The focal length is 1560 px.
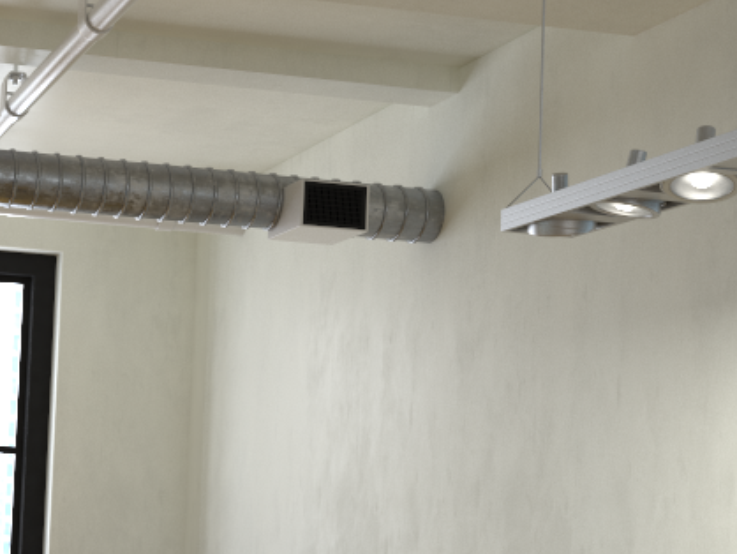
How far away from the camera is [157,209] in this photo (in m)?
8.99

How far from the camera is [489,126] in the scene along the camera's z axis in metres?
9.37

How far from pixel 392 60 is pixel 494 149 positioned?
32.0 inches

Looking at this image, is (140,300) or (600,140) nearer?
(600,140)

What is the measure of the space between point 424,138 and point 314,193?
3.64 feet

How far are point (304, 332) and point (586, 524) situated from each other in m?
3.58

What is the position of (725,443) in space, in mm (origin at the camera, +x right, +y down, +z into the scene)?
(1452, 724, 7331)

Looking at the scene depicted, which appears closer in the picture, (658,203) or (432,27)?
(658,203)

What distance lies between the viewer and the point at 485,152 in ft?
30.7

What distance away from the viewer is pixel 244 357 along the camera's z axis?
482 inches

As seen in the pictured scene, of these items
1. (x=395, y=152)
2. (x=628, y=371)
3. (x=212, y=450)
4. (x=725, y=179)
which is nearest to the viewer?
(x=725, y=179)

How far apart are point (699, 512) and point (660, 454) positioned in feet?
1.23

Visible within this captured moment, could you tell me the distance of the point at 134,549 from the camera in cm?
1283

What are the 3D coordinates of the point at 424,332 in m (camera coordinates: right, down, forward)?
(0.31, 0.33, 9.77)

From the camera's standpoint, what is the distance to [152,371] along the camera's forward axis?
13106mm

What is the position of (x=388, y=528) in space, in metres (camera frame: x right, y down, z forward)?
(0.13, 1.53, 9.90)

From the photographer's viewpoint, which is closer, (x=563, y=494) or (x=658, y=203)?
(x=658, y=203)

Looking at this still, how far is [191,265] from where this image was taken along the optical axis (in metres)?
13.4

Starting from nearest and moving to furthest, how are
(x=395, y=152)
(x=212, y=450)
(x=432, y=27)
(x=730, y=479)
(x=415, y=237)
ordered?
(x=730, y=479)
(x=432, y=27)
(x=415, y=237)
(x=395, y=152)
(x=212, y=450)

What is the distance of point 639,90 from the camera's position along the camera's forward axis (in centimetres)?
817

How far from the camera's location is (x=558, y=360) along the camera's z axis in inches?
335

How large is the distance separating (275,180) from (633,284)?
222 centimetres

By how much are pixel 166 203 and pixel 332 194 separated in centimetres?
91
